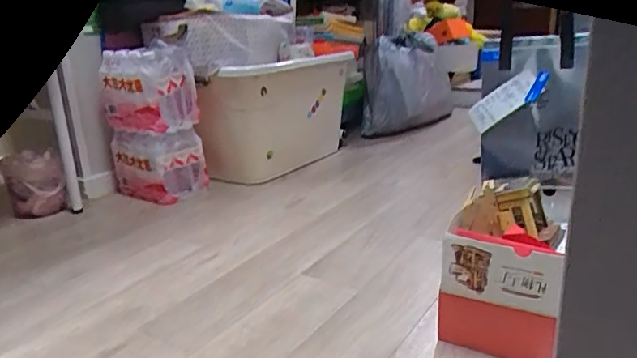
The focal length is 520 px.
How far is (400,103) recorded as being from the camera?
2.625 m

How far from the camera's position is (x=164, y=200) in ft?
5.163

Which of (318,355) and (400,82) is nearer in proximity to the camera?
(318,355)

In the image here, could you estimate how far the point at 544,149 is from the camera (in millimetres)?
1084

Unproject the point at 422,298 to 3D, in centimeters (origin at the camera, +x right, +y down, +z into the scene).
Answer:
(20.3, 23.3, 100.3)

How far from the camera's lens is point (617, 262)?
227 mm

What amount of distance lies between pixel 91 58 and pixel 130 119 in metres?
0.238

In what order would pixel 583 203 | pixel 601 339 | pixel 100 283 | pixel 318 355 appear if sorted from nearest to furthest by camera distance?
1. pixel 583 203
2. pixel 601 339
3. pixel 318 355
4. pixel 100 283

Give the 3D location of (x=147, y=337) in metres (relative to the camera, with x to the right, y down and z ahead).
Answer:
(-0.310, 0.286, 0.930)

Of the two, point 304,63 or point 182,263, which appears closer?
point 182,263

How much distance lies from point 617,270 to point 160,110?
1.444 m

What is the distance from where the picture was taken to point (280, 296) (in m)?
1.057

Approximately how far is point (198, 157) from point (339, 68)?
69.5 cm

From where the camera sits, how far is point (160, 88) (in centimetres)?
149.7

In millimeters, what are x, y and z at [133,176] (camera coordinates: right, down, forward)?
(-589, -6, 1640)

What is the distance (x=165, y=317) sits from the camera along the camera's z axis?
3.297 feet

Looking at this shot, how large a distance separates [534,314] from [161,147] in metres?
1.180

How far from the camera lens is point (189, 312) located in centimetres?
101.3

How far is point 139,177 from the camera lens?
1622mm

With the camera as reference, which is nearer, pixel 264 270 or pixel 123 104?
pixel 264 270

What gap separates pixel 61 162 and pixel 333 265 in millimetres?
969

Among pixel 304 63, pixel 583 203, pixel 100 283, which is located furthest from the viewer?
pixel 304 63

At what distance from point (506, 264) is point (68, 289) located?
91.3 centimetres
